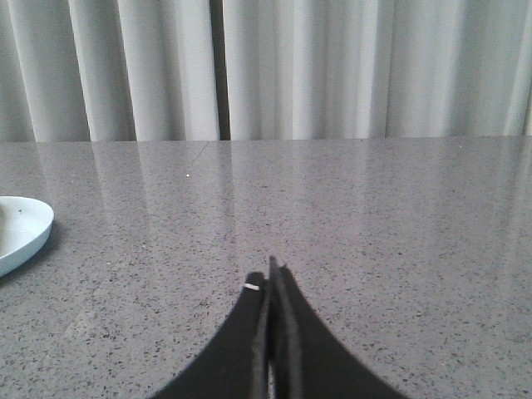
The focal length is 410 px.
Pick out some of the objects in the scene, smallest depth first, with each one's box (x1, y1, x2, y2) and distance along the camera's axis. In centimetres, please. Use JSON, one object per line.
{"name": "white plate", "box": [0, 196, 54, 277], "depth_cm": 41.1}
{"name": "white curtain", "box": [0, 0, 532, 141], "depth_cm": 73.7}

